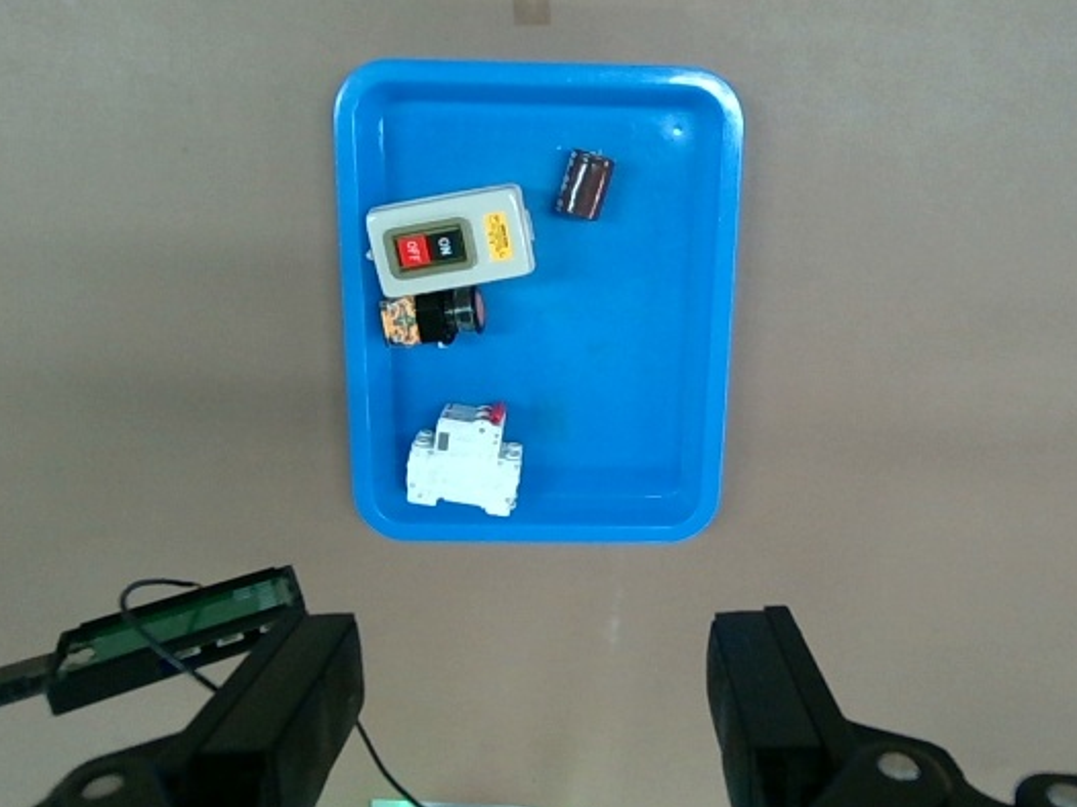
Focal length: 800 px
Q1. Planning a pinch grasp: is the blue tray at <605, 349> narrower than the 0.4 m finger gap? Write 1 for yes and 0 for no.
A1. 1

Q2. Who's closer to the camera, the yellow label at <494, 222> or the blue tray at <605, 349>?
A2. yellow label

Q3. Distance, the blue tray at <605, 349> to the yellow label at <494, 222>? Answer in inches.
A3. 5.2

